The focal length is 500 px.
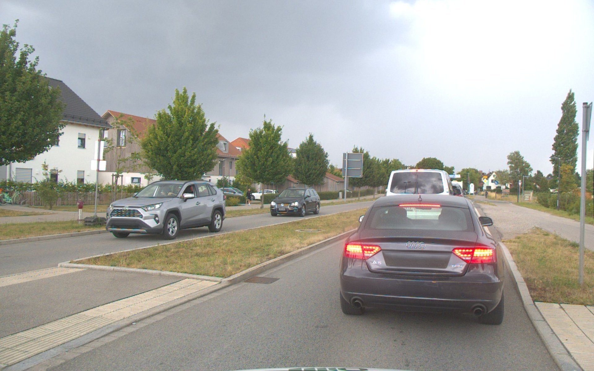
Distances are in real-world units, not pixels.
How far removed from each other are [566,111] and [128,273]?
7634cm

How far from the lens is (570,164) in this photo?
71132 millimetres

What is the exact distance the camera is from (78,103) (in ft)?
141

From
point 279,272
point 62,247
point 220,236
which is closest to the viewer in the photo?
point 279,272

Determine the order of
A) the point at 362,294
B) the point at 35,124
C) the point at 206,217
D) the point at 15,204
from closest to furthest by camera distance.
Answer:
the point at 362,294, the point at 206,217, the point at 35,124, the point at 15,204

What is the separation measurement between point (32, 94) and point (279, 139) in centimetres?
2383

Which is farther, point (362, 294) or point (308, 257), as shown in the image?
point (308, 257)

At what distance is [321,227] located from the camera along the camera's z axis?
59.0 ft

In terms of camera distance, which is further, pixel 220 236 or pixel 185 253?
pixel 220 236

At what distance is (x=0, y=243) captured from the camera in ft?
40.6

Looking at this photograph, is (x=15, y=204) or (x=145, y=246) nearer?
(x=145, y=246)

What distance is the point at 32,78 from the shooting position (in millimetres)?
17239

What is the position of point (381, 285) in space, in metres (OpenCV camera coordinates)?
(0.80, 1.00, 5.06)

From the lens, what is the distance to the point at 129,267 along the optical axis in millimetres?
8606

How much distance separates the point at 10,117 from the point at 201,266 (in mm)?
11748

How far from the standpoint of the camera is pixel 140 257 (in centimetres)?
994

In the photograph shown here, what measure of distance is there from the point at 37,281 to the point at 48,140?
12.1 metres

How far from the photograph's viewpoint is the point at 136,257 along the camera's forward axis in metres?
9.81

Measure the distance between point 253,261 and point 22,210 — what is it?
2483cm

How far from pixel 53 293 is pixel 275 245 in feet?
19.4

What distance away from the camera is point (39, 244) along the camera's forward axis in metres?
13.0

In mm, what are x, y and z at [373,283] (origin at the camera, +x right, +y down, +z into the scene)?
(721, 972, 5045)

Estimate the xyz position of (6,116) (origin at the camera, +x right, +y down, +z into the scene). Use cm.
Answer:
(-983, -209, 1660)
